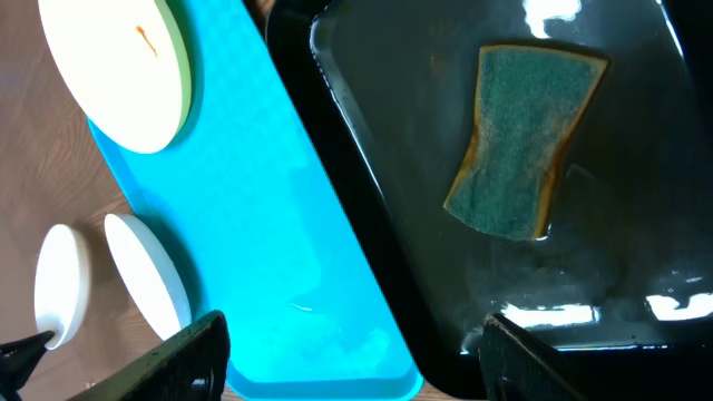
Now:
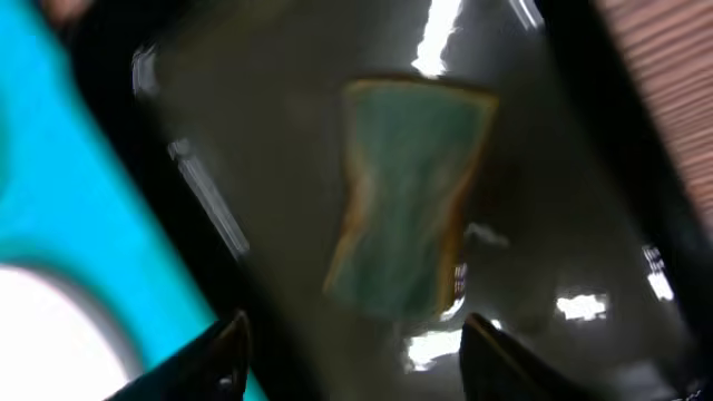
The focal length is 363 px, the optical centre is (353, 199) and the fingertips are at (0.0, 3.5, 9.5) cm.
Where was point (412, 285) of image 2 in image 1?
[514, 211]
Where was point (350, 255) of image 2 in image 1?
[467, 182]
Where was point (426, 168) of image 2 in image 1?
[538, 116]
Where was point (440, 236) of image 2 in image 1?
[543, 173]
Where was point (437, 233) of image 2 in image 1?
[541, 170]
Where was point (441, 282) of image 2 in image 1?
[539, 212]
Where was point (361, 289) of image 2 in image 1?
[470, 210]
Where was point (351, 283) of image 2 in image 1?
[463, 205]
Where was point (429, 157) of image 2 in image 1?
[542, 107]
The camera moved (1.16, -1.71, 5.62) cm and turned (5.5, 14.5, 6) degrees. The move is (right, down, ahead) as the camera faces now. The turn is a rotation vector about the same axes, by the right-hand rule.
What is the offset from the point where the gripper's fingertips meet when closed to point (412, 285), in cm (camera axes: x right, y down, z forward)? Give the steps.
Same point in image 1: (514, 211)
Lens distortion: small
With the camera's turn undone = (514, 211) rotated by (-5.5, -14.5, -6) degrees = (416, 233)
Shift in y = 233 - 285 = -52 px
Pixels from centre = 233 - 199 = 34 px
Depth = (focal length * move down - pixels from centre * move ahead) / shift = (363 * (-1.71) - 34 * 5.62) / (-52) = (-620.73 - 191.08) / (-52) = -811.81 / (-52) = 15.6 cm
Right of the camera = (x - centre x) * depth / focal length = (412 - 353) * 15.6 / 363 = 2.5 cm
Down from the camera = (y - centre y) * depth / focal length = (285 - 199) * 15.6 / 363 = 3.7 cm
Offset = (right, down, depth) - fingertips = (2.5, 3.7, 15.6) - (0.0, 3.5, 9.5) = (2.5, 0.2, 6.1) cm
Would closing now pinch that exact spot? no
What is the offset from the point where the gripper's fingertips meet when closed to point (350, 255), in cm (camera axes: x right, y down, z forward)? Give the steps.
Same point in image 1: (467, 182)
Lens distortion: small
With the camera's turn undone = (467, 182) rotated by (-5.5, -14.5, -6) degrees = (371, 210)
Shift in y = 210 - 255 = -45 px
Pixels from centre = 210 - 199 = 11 px
Depth = (focal length * move down - pixels from centre * move ahead) / shift = (363 * (-1.71) - 11 * 5.62) / (-45) = (-620.73 - 61.82) / (-45) = -682.55 / (-45) = 15.2 cm
Right of the camera = (x - centre x) * depth / focal length = (350 - 353) * 15.2 / 363 = -0.1 cm
Down from the camera = (y - centre y) * depth / focal length = (255 - 199) * 15.2 / 363 = 2.3 cm
Offset = (right, down, depth) - fingertips = (-0.1, 2.3, 15.2) - (0.0, 3.5, 9.5) = (-0.1, -1.2, 5.7) cm
Would closing now pinch that exact spot? no
